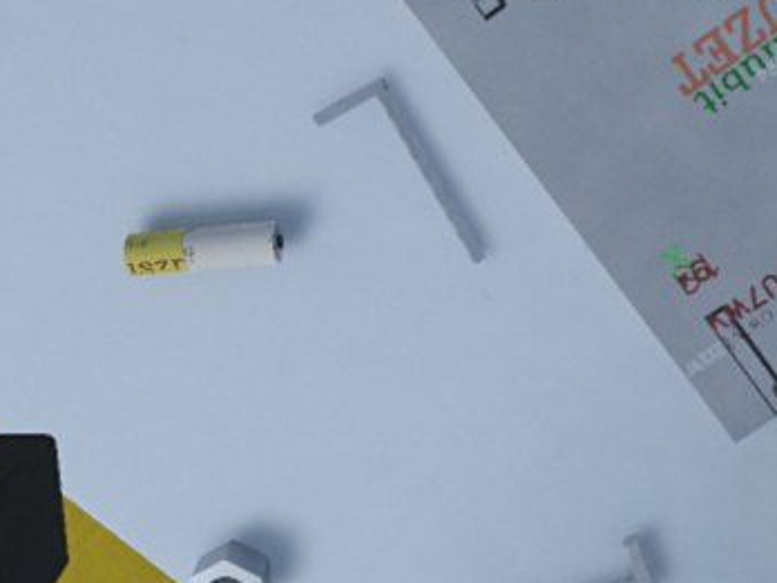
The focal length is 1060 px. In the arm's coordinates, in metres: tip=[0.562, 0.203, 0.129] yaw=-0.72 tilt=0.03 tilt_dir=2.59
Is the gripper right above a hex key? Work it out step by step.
Hex key: at (414, 150)
Spot straight below the gripper: (486, 159)
Offset right in the picture ≈ -0.024 m
Offset up in the picture ≈ 0.003 m
Picture right, in the arm's axes = (cos(yaw), sin(yaw)) = (cos(-0.72), sin(-0.72)) = (0.752, -0.659)
Picture up, in the arm's axes = (-sin(yaw), cos(yaw)) = (0.659, 0.752)
Move = offset right × picture right + offset up × picture up = -0.024 × (0.752, -0.659) + 0.003 × (0.659, 0.752) = (-0.016, 0.018) m
New position = tip + move = (0.562, 0.203) + (-0.016, 0.018) = (0.546, 0.221) m
Length of the move = √((-0.016)² + 0.018²) = 0.024 m
Lined up (within 0.02 m)? 0.024 ≥ 0.02, so no
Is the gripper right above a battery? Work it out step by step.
Battery: at (204, 249)
Spot straight below the gripper: (486, 159)
Offset right in the picture ≈ -0.092 m
Offset up in the picture ≈ -0.027 m
Picture right, in the arm's axes = (cos(yaw), sin(yaw)) = (cos(-0.72), sin(-0.72)) = (0.752, -0.659)
Picture up, in the arm's axes = (-sin(yaw), cos(yaw)) = (0.659, 0.752)
Move = offset right × picture right + offset up × picture up = -0.092 × (0.752, -0.659) + (-0.027) × (0.659, 0.752) = (-0.087, 0.040) m
New position = tip + move = (0.562, 0.203) + (-0.087, 0.040) = (0.475, 0.243) m
Length of the move = √((-0.087)² + 0.040²) = 0.096 m
Lined up (within 0.02 m)? 0.096 ≥ 0.02, so no
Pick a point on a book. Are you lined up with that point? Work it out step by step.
Book: at (728, 43)
Spot straight below the gripper: (486, 159)
Offset right in the picture ≈ 0.074 m
Offset up in the picture ≈ 0.040 m
Picture right, in the arm's axes = (cos(yaw), sin(yaw)) = (cos(-0.72), sin(-0.72)) = (0.752, -0.659)
Picture up, in the arm's axes = (-sin(yaw), cos(yaw)) = (0.659, 0.752)
Move = offset right × picture right + offset up × picture up = 0.074 × (0.752, -0.659) + 0.040 × (0.659, 0.752) = (0.082, -0.019) m
New position = tip + move = (0.562, 0.203) + (0.082, -0.019) = (0.644, 0.184) m
Length of the move = √(0.082² + (-0.019)²) = 0.084 m
Lined up (within 0.02 m)? 0.084 ≥ 0.02, so no
